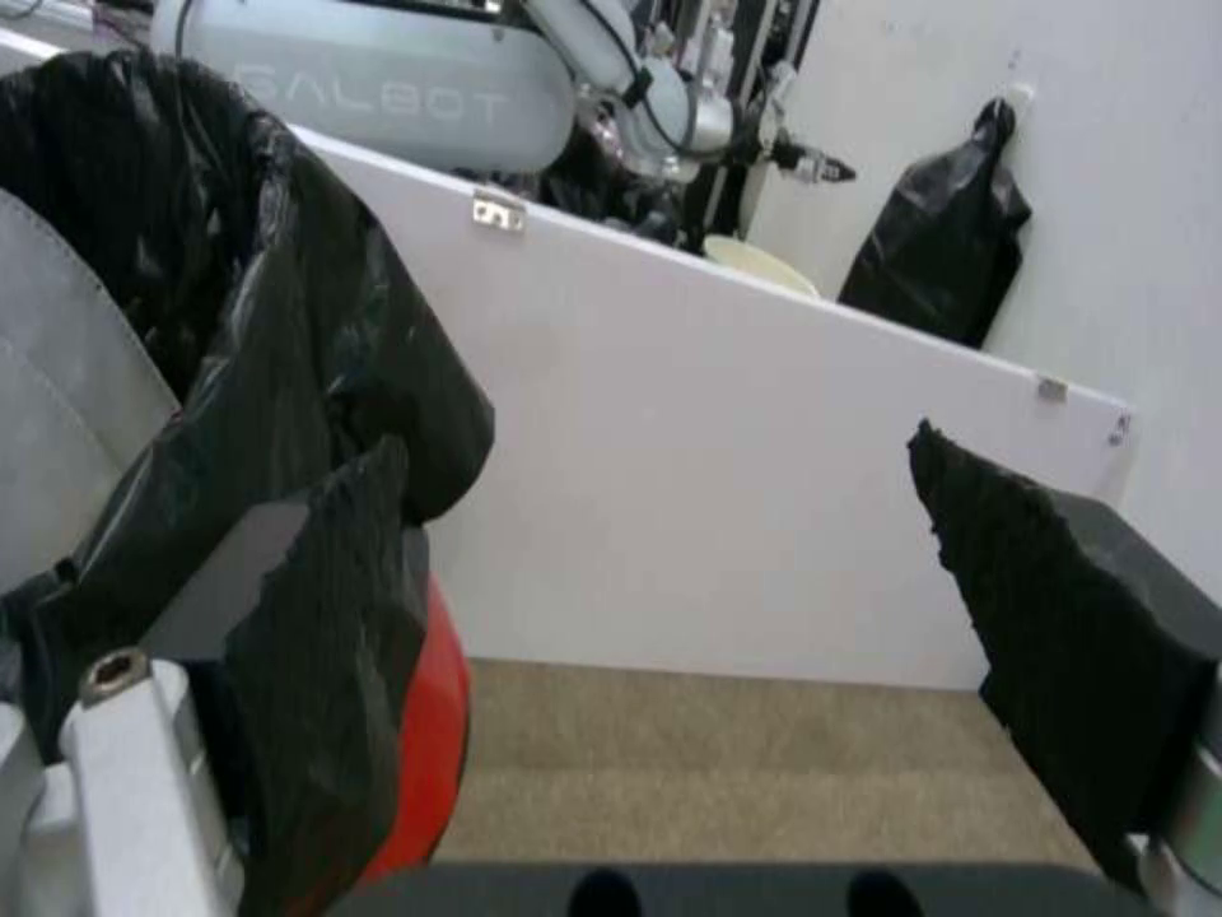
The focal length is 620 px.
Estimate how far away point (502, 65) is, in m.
0.798
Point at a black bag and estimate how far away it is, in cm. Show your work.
Position in the image: (936, 265)
Edges: (895, 188), (1018, 248)
Span in the image = √((1018 − 895)² + (248 − 188)²) = 137 px
Real span ≈ 24.2 cm
Distance from the camera = focal length × real span / span in the image = 620 × 24.2 / 137 = 109.5 cm
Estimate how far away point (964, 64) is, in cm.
115.3
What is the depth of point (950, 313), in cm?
107.0
